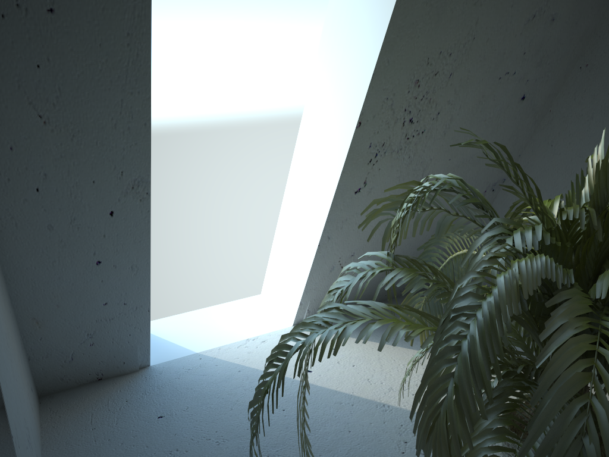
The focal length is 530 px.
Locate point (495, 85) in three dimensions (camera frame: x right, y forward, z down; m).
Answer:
(0.68, 1.89, -0.51)

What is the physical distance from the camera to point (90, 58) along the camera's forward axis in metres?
1.19

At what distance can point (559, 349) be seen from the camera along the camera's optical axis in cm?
73

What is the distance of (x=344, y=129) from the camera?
1791 mm

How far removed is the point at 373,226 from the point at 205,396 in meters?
0.93

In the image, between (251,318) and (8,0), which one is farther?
(251,318)

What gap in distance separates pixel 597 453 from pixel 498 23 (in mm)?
1400

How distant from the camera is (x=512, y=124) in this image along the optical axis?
6.90 feet

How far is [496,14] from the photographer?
1.64 m

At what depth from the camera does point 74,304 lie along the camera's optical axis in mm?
1735

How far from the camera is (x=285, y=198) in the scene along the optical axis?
2307 mm

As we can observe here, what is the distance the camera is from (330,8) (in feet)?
5.70

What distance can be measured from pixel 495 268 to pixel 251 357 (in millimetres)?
1542

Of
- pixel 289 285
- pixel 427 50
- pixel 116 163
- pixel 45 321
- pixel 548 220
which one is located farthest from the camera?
pixel 289 285

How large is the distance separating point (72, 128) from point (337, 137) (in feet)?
2.87

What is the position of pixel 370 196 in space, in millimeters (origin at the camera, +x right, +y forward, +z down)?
(253, 2028, -125)

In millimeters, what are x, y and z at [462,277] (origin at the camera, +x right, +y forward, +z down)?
(242, 804, 75)

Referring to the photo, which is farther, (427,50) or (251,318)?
(251,318)

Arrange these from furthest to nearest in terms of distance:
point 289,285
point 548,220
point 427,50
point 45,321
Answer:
point 289,285, point 45,321, point 427,50, point 548,220

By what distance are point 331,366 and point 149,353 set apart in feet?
2.42

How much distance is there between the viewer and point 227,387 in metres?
1.95

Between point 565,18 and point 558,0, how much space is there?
3.8 inches
